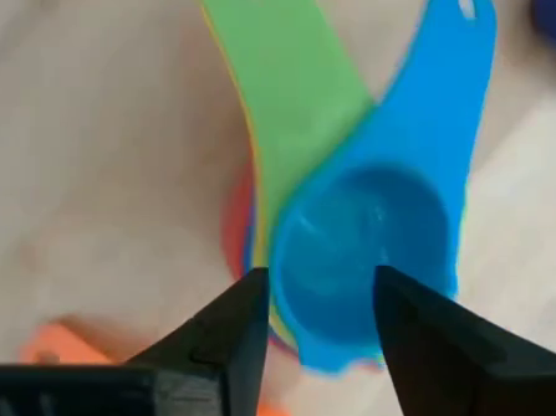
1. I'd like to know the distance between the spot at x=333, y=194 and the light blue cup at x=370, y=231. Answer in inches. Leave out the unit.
0.8
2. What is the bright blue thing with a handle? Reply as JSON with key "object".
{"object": "measuring cup"}
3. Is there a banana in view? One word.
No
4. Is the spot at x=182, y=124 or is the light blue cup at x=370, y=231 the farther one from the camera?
spot at x=182, y=124
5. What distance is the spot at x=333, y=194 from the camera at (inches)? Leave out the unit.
5.1
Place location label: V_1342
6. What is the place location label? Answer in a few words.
V_1342
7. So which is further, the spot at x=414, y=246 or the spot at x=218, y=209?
spot at x=218, y=209
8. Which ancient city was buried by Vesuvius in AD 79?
Pompeii was buried by the eruption of Vesuvius in AD 79.
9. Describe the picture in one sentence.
A dark two-fingered gripper is positioned over a stack of colourful plastic measuring cups on a pale surface.
